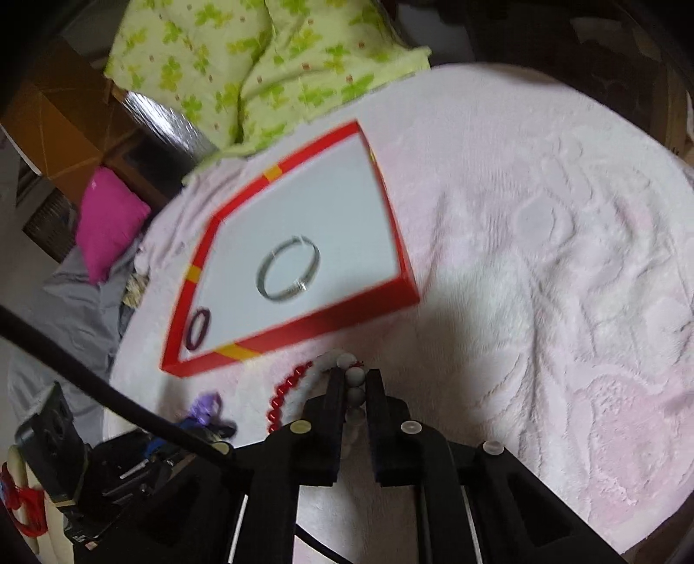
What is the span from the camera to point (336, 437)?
0.077 meters

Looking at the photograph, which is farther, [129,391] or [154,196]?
[154,196]

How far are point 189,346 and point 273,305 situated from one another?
0.428 ft

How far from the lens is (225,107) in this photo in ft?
2.015

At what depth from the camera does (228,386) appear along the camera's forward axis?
8.11 inches

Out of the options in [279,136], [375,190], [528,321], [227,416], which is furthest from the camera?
[279,136]

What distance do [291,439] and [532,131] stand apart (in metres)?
0.307

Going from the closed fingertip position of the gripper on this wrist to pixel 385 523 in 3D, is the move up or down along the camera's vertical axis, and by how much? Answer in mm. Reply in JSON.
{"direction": "down", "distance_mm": 78}

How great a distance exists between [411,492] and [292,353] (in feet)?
0.396

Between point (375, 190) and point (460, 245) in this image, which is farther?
point (375, 190)

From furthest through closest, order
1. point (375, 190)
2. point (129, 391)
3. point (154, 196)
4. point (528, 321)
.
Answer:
point (154, 196) > point (129, 391) > point (375, 190) > point (528, 321)

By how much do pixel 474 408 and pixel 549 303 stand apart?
68 millimetres

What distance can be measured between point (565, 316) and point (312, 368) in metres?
0.147

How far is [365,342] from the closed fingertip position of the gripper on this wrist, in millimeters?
35

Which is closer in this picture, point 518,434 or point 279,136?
point 518,434

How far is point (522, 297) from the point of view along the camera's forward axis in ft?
0.409

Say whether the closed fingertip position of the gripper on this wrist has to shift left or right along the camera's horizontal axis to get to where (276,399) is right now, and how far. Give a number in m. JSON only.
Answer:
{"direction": "left", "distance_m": 0.052}

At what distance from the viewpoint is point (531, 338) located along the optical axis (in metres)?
0.113

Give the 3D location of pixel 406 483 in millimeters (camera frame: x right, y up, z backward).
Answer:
(17, -54, -67)

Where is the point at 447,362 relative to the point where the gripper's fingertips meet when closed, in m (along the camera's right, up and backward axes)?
(0.049, 0.007, -0.001)

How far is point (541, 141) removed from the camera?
6.46 inches

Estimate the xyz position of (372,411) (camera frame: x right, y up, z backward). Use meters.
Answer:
(0.007, -0.037, -0.088)

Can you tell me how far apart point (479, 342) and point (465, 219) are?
0.093m

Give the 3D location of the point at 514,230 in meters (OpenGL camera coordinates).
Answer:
(0.105, 0.049, -0.145)

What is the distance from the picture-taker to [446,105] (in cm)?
26.4

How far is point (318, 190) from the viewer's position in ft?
0.881

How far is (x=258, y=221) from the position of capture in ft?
1.004
